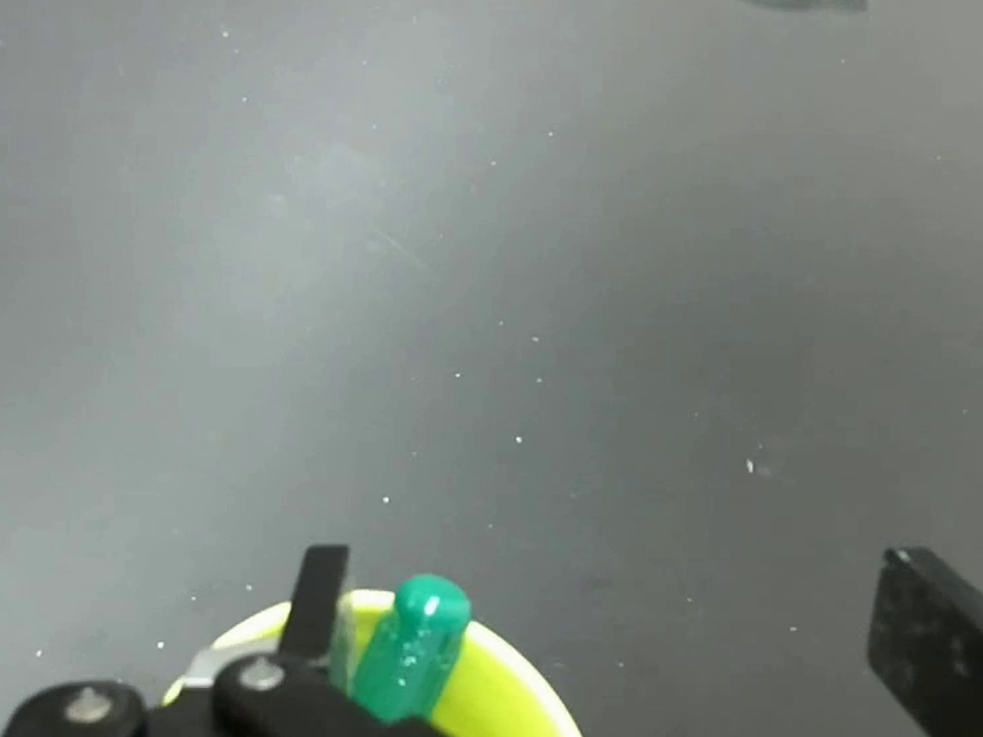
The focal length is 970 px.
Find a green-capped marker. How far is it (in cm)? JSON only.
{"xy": [411, 652], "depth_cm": 16.7}
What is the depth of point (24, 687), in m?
0.244
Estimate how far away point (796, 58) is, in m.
0.520
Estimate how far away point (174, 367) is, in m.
0.300
